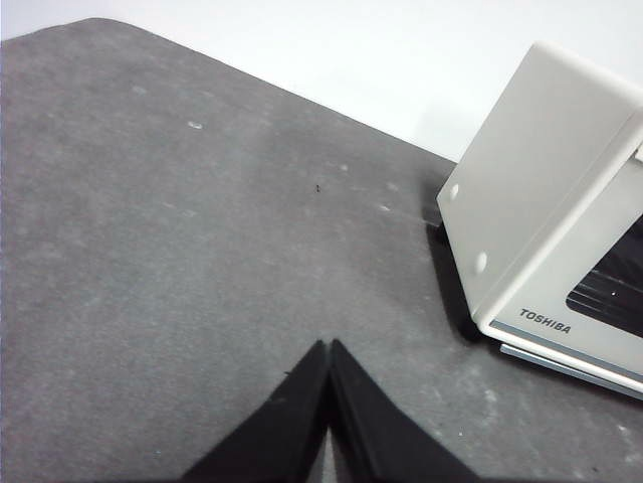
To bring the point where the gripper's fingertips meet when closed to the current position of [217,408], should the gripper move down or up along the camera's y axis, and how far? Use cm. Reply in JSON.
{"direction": "down", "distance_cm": 5.6}

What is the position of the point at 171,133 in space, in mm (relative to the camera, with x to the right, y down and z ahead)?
(-156, -108, 453)

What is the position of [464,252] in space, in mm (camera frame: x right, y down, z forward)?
(116, 9, 392)

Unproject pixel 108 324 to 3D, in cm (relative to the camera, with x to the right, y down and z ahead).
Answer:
(-12.0, 4.5, 24.9)

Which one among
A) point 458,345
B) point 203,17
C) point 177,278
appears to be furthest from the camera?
point 203,17

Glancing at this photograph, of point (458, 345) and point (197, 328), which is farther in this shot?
point (458, 345)

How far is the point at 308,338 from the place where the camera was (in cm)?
30.1

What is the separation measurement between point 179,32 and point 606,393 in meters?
0.687

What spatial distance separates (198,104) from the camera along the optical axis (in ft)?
1.761

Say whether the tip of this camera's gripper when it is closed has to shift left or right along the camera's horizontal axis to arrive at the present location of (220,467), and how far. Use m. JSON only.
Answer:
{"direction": "left", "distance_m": 0.018}

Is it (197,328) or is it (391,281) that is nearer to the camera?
(197,328)

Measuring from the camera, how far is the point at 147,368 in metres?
0.238

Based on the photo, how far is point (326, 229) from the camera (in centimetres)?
42.2

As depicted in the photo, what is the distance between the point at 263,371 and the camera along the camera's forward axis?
26.6 centimetres

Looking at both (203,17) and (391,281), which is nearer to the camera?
(391,281)

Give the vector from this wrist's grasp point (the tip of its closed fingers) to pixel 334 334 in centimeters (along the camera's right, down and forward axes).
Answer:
(0.2, 3.4, 19.0)

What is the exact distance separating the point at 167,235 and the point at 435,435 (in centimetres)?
22.3

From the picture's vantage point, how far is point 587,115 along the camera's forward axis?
0.297 m

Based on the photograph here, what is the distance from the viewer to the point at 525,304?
0.323m

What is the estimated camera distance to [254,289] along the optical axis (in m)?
0.319

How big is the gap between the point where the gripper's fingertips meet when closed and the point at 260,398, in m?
0.144

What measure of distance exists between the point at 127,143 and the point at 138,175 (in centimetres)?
5.2

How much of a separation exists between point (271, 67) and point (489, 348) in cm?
52.1

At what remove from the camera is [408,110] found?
71.9 centimetres

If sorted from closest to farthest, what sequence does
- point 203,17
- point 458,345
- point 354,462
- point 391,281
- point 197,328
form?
1. point 354,462
2. point 197,328
3. point 458,345
4. point 391,281
5. point 203,17

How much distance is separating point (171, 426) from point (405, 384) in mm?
151

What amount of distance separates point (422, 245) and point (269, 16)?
0.413 m
